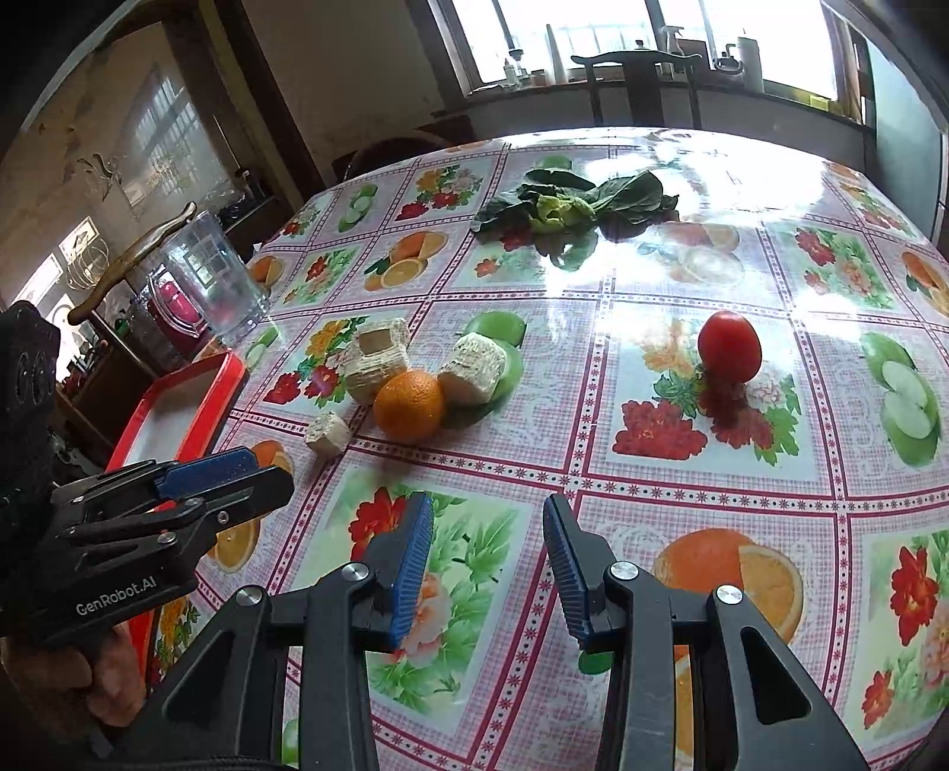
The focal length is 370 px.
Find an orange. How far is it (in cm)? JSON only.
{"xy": [410, 402], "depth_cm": 16.1}
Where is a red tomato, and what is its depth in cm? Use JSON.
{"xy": [729, 346], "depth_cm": 13.4}
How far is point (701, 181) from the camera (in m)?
0.244
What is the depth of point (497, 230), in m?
0.293
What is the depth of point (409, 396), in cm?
16.2
